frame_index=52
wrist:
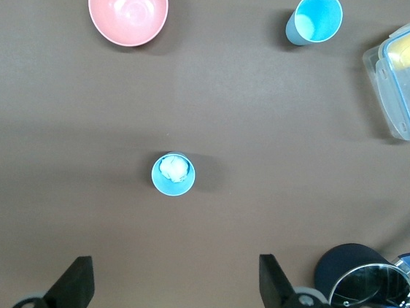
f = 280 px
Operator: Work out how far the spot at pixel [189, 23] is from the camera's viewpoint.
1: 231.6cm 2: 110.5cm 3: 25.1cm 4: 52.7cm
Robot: 4
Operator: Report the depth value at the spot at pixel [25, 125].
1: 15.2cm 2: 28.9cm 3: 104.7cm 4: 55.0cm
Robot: 4
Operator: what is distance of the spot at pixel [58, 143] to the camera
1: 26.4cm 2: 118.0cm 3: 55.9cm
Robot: 3
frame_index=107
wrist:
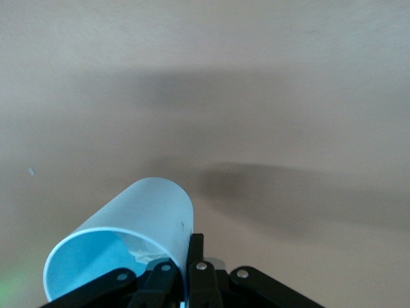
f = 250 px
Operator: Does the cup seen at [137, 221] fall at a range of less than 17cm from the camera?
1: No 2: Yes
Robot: 2
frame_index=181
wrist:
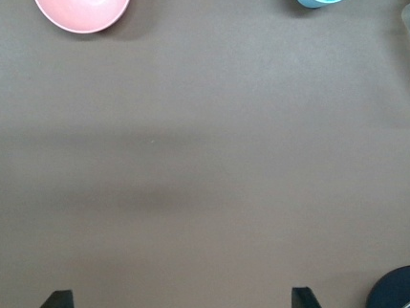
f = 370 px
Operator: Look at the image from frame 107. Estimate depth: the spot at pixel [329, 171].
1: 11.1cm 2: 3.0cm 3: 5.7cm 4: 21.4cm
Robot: 4
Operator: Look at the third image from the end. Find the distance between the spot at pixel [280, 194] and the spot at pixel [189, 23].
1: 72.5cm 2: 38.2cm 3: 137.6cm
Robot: 2
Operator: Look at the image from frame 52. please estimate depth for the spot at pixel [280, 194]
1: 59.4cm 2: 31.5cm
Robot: 1
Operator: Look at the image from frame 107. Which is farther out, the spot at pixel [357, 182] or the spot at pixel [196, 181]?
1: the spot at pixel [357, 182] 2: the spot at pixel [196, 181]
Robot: 2
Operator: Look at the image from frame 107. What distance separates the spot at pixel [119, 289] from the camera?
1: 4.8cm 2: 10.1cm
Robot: 2
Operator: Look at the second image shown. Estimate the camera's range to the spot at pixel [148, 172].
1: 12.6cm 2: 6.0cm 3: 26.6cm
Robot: 3
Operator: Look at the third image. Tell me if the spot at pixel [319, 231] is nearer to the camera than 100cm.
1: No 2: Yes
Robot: 2
